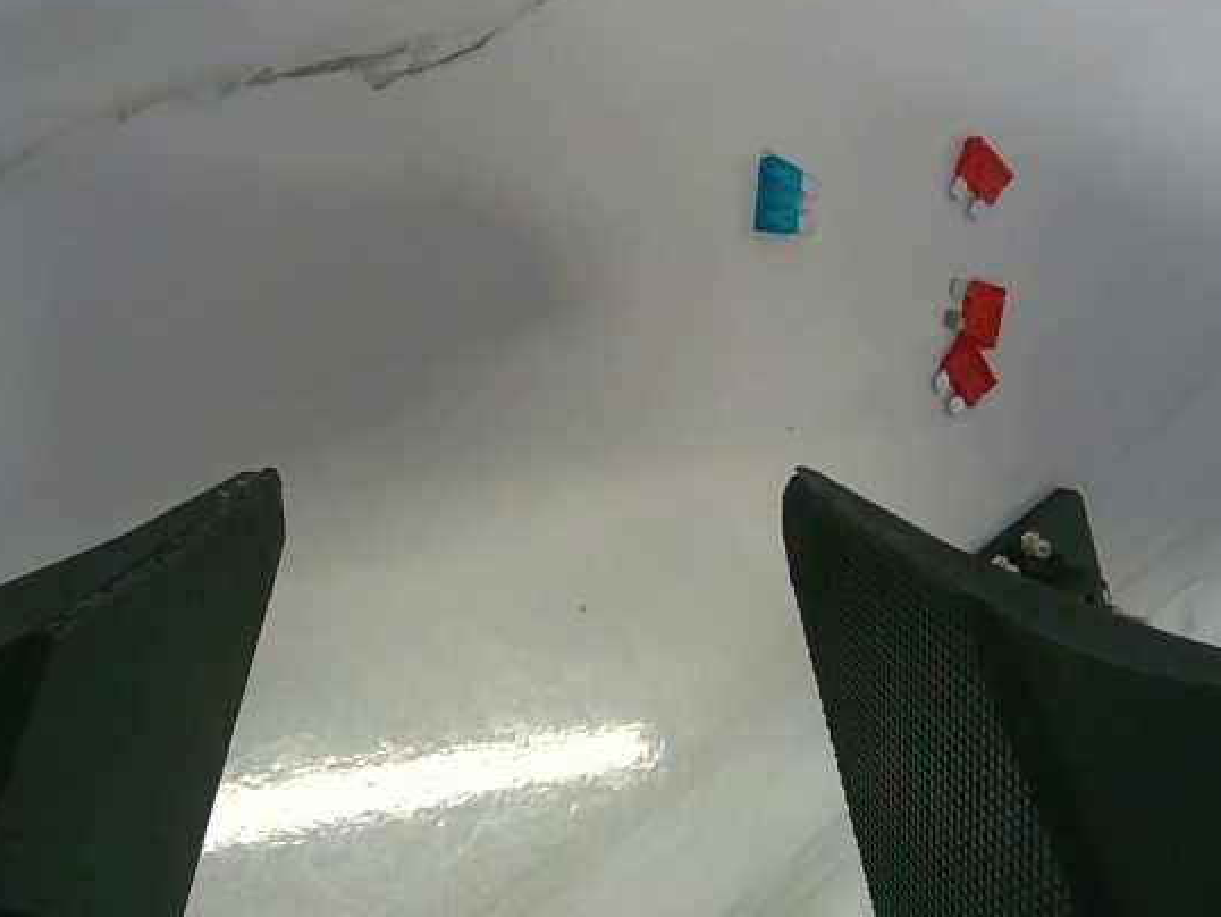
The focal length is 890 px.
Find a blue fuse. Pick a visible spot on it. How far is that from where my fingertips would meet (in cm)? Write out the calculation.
Where the fingertips would meet: pixel (493, 483), depth ≈ 15.0 cm
Blue fuse: pixel (786, 189), depth ≈ 22.6 cm
Forward = object depth − fingertip depth = 22.6 − 15.0 = 7.6 cm
Right of the fingertips ≈ 7.1 cm
Down from the fingertips ≈ -6.5 cm
Total distance = √(forward² + right² + down²) = √(7.6² + 7.1² + (-6.5)²) = 12.3 cm
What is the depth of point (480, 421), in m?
0.193
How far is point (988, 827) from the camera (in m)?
0.077
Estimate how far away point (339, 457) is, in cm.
18.0
